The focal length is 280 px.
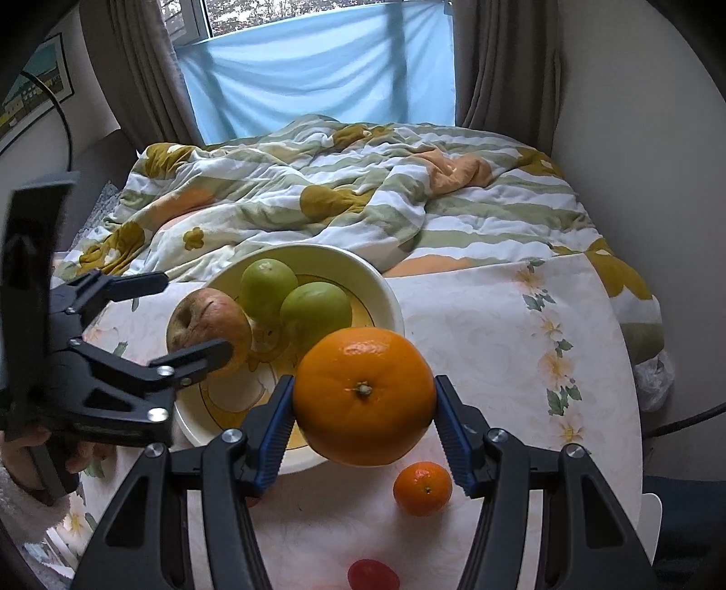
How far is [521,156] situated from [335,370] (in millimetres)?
967

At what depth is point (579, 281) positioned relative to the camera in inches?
8.98

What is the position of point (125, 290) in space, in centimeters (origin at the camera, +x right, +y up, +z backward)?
(-18.4, 1.5, -15.6)

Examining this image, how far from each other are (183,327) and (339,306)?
11.7 cm

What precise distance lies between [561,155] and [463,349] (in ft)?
3.732

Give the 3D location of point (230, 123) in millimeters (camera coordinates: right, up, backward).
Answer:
(-703, 992, -1109)

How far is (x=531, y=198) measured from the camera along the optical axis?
59.2cm

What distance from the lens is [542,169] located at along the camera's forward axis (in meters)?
0.678

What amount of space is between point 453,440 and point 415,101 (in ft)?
4.651

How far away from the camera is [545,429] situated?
16.7 centimetres

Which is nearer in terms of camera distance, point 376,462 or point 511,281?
point 376,462

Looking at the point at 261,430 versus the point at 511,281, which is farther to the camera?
the point at 511,281

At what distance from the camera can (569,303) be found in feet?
0.731

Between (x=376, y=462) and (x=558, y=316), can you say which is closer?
(x=376, y=462)

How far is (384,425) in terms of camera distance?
0.087m

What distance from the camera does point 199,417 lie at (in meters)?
0.181

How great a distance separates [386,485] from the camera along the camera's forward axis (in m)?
0.163

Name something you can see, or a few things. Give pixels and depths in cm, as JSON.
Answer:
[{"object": "table", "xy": [499, 327], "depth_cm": 22.1}, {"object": "green apples", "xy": [293, 298], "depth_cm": 19.4}]
